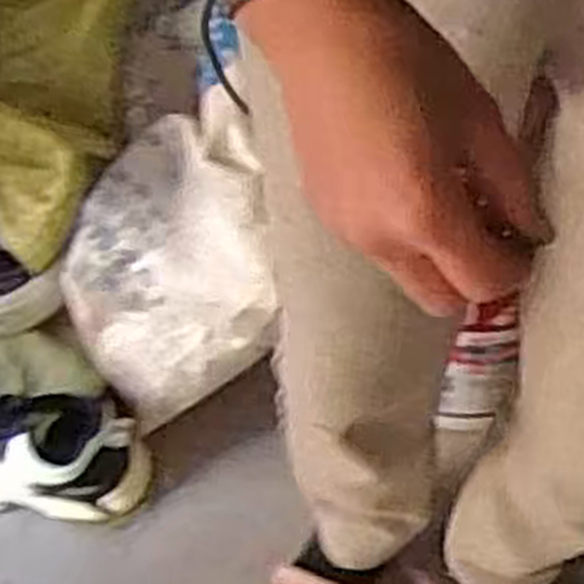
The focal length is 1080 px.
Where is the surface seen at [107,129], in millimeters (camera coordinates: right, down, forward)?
(-152, -134, 905)

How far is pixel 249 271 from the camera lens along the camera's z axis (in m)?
0.843

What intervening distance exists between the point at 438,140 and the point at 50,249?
594 millimetres

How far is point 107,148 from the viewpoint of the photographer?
899 millimetres

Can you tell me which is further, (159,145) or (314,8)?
(159,145)

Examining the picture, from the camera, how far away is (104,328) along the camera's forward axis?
1.068 m

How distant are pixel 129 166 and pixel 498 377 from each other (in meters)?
0.398

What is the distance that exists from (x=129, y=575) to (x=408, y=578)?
27.4cm

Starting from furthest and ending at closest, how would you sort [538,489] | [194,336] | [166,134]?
[194,336], [166,134], [538,489]

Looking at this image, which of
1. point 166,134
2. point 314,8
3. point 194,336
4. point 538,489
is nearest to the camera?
point 314,8

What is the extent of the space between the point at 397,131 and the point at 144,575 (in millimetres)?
805

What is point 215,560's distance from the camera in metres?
1.049

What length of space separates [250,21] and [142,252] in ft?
2.065

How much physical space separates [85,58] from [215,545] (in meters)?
0.476

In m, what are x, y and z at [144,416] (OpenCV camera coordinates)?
(-0.151, 0.127, 1.112)

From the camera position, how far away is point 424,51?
1.194 feet

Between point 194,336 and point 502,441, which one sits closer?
point 502,441

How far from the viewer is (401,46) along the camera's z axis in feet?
1.161

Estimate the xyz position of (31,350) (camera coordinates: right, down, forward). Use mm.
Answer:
(-276, 63, 1163)

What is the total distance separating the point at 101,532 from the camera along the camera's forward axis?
1.087 meters

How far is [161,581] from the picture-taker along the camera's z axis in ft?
3.445

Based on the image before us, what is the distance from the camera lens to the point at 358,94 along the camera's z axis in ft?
1.147
